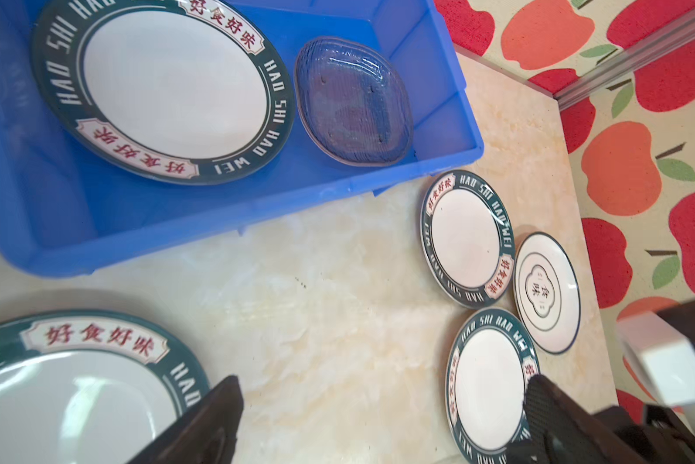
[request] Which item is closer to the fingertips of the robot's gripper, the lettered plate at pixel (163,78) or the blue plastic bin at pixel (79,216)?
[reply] blue plastic bin
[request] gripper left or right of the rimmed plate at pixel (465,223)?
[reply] left
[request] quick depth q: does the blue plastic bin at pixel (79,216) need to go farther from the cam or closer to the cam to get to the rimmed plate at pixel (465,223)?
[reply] farther
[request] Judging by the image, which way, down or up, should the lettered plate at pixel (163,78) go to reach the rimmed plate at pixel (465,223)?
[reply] down
